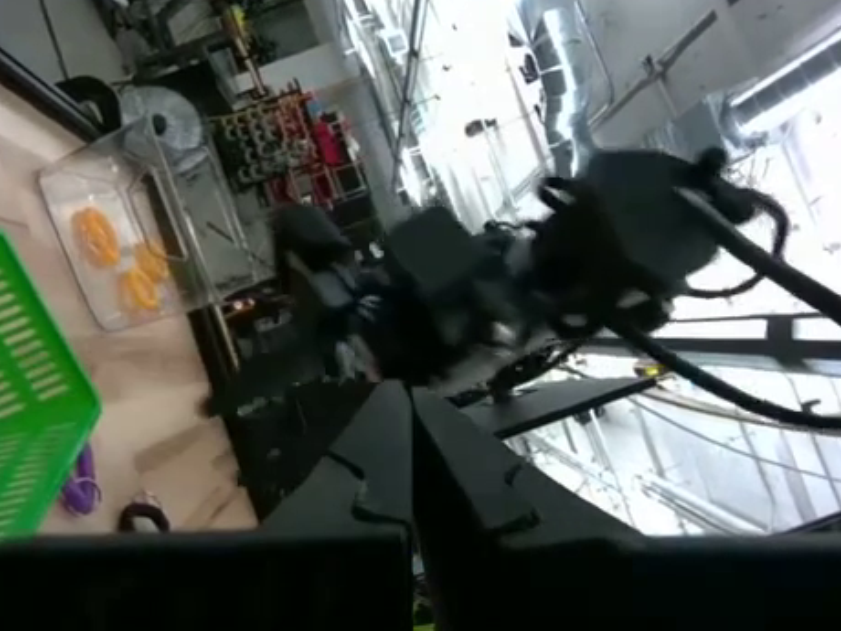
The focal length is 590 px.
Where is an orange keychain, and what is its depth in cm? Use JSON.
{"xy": [95, 238], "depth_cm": 55.6}
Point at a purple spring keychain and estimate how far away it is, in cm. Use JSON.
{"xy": [81, 491], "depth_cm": 39.7}
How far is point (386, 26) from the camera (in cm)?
412.4
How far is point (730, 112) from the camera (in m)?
2.351
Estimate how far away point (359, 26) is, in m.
4.136
